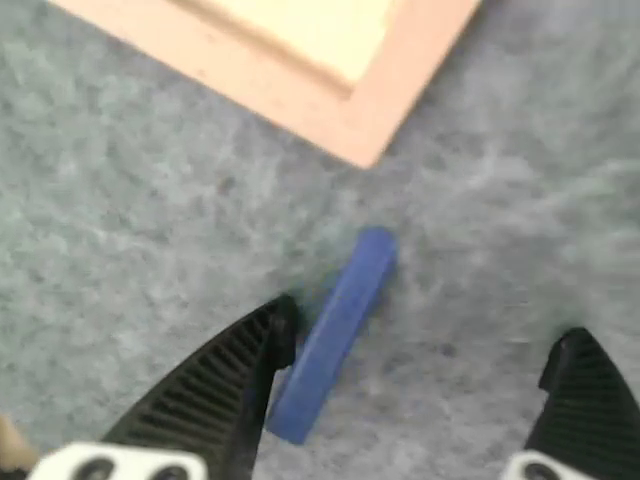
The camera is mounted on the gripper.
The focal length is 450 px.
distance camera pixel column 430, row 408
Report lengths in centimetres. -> ~12.8 centimetres.
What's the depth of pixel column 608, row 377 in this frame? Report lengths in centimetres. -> ~9.3 centimetres.
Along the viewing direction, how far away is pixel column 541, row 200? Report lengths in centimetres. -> ~9.6 centimetres.
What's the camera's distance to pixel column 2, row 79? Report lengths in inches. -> ~3.7 inches.
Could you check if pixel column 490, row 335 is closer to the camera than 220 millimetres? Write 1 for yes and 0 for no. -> 1
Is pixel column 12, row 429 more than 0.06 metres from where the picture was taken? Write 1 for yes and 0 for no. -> 1
